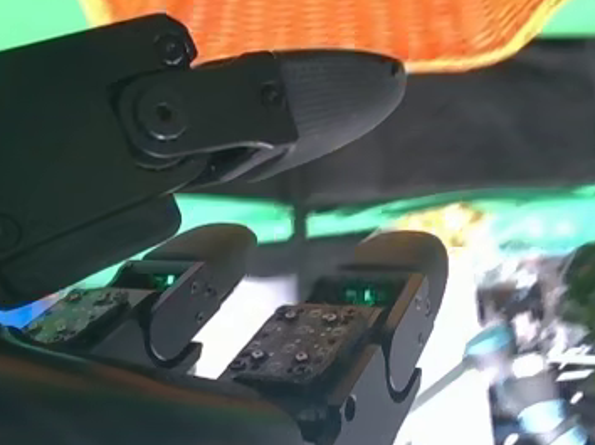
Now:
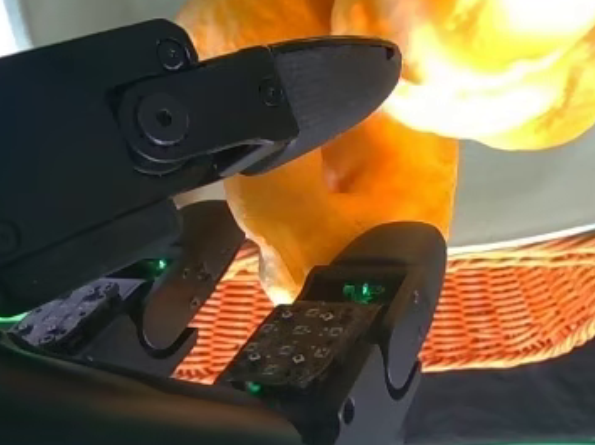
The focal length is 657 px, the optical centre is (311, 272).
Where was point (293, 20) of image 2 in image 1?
out of view
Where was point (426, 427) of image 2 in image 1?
[400, 175]
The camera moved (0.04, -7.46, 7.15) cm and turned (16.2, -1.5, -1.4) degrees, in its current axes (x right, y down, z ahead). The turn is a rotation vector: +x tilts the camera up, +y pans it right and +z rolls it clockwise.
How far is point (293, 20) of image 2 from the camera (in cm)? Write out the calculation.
Match in image 1: out of view, so can't triangulate
Estimated depth ≈ 14.3 cm
